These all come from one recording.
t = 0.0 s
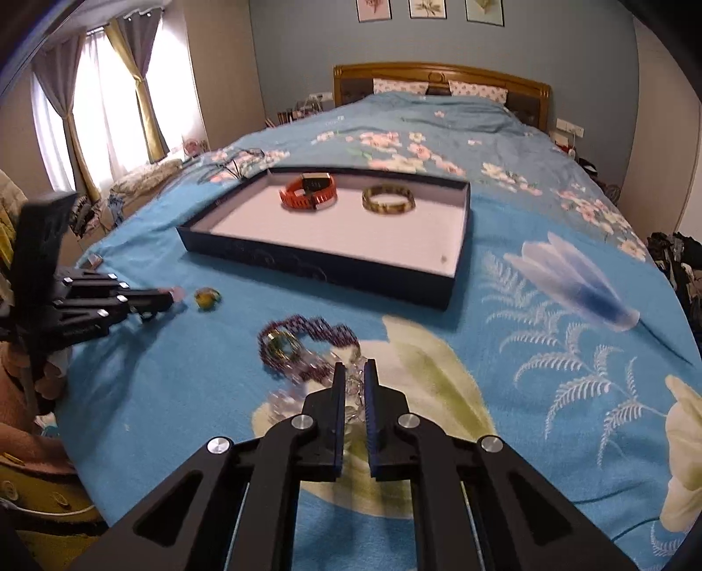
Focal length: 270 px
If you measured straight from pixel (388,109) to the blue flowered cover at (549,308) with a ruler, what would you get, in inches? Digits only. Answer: 66.0
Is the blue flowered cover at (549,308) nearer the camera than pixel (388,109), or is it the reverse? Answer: blue flowered cover at (549,308)
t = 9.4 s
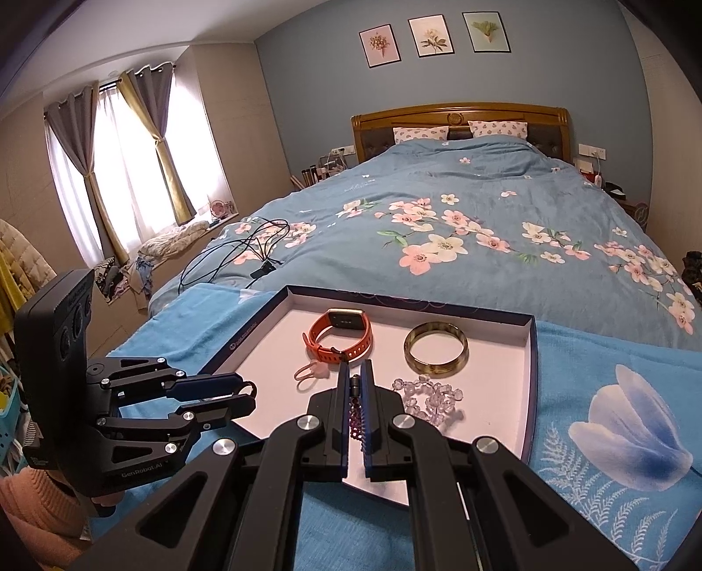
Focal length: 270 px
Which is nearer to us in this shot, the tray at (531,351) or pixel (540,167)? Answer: tray at (531,351)
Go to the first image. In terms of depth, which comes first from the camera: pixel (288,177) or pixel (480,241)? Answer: pixel (480,241)
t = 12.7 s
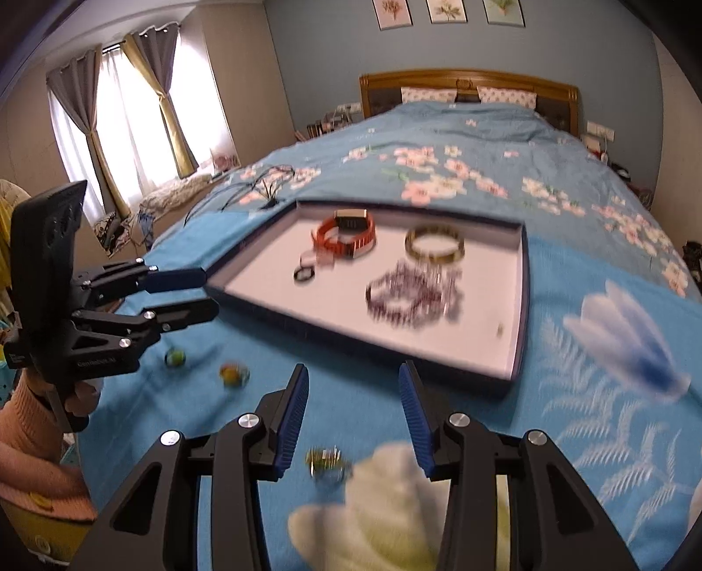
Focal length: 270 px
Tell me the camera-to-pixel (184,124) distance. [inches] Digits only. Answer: 67.2
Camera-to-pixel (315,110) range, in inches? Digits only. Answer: 87.9
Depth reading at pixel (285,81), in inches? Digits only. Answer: 82.3
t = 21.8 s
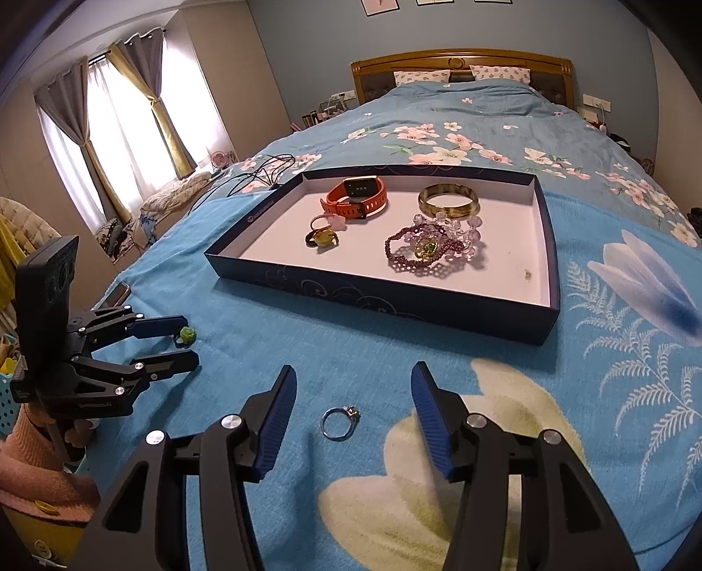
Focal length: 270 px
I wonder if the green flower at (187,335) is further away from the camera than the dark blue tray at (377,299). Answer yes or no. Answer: Yes
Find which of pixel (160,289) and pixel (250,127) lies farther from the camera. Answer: pixel (250,127)
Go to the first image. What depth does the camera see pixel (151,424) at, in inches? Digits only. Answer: 5.3
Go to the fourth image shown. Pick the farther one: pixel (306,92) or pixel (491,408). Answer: pixel (306,92)
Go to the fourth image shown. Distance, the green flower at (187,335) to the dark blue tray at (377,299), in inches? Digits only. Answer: 6.5
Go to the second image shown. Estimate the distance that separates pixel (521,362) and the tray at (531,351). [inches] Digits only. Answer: 0.8
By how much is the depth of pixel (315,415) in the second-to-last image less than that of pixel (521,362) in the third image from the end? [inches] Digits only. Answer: 1.8
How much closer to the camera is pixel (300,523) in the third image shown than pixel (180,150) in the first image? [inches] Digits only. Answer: 71.5
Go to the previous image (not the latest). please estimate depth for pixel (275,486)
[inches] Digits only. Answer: 5.2
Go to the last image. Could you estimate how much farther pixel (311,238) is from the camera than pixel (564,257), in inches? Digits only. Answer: 3.8
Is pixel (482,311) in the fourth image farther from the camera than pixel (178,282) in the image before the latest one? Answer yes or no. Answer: No
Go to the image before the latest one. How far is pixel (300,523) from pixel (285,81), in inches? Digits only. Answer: 128.6
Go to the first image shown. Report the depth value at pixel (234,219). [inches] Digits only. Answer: 12.4
